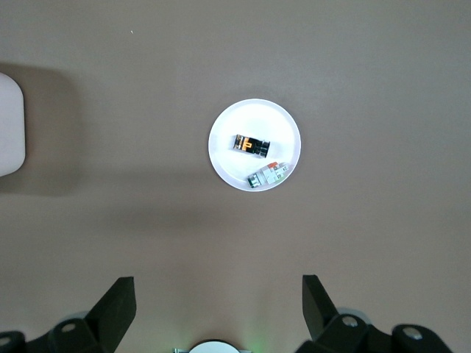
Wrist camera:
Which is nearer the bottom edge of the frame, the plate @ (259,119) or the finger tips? The finger tips.
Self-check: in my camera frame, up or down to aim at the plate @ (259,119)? Up.
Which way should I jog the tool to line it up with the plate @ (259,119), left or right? Right.
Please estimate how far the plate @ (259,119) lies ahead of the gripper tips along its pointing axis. 42.2 cm.
